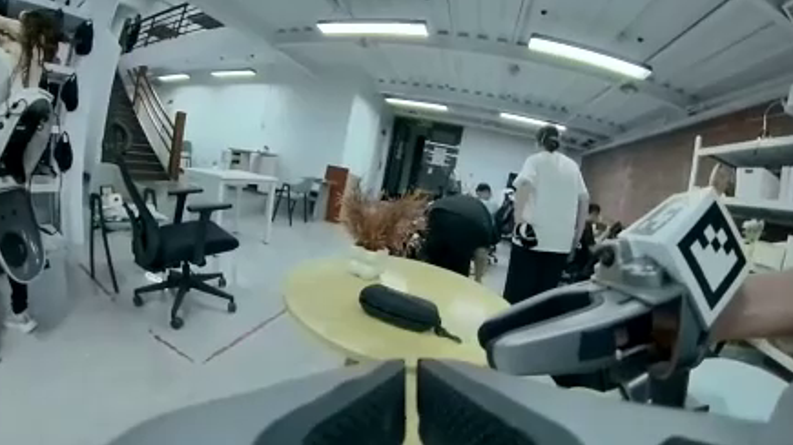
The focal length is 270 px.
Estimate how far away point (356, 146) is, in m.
4.566
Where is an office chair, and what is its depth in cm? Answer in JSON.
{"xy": [183, 247], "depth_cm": 121.9}
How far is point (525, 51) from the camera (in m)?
2.768
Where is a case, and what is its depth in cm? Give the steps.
Position in the image: (396, 305)
Edge pixels: (359, 295), (440, 322)
Span in the image = √((440 − 359)² + (322 − 295)²) = 85 px
Actual span ≈ 16.5 cm
Distance = focal length × actual span ÷ span in the image = 270 × 16.5 ÷ 85 = 52.4 cm
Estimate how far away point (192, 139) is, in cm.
448.7
